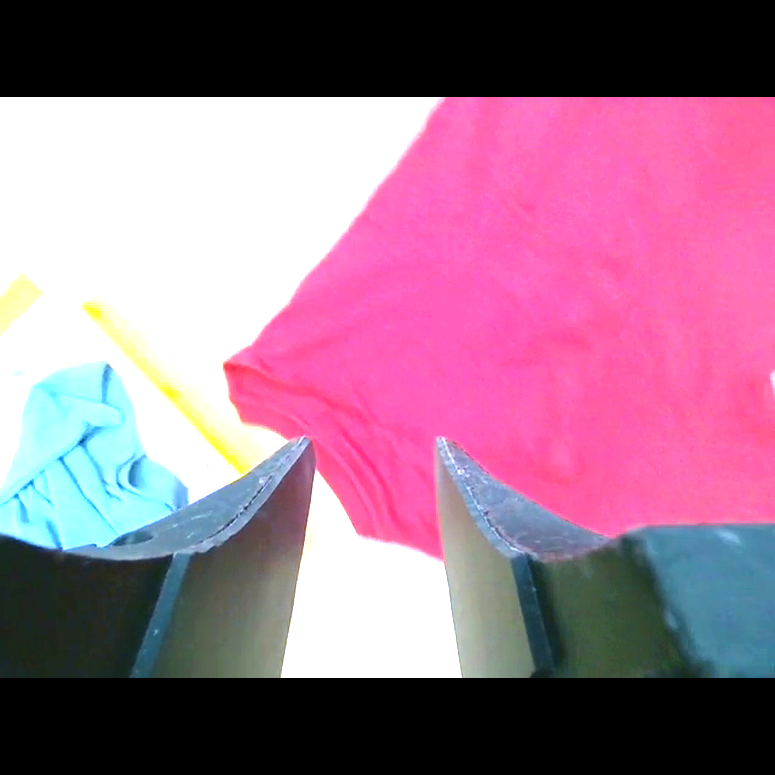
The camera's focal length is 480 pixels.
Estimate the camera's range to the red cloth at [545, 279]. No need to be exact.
Its depth is about 37 centimeters.
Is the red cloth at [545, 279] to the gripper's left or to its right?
Right, that's it.
